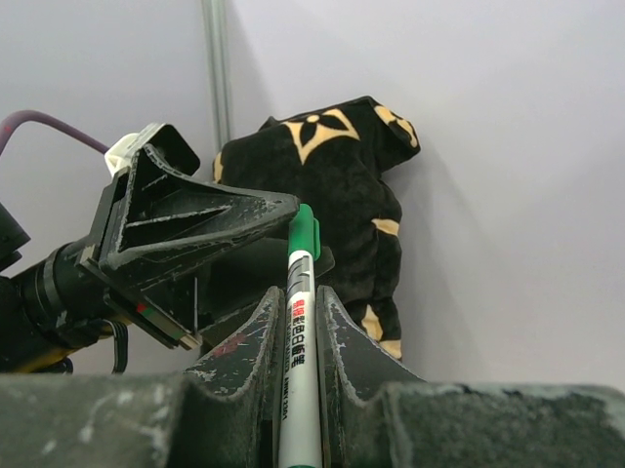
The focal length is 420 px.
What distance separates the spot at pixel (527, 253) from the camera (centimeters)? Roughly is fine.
67
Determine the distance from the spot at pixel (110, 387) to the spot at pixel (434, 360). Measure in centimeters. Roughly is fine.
84
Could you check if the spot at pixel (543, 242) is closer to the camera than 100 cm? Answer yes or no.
Yes
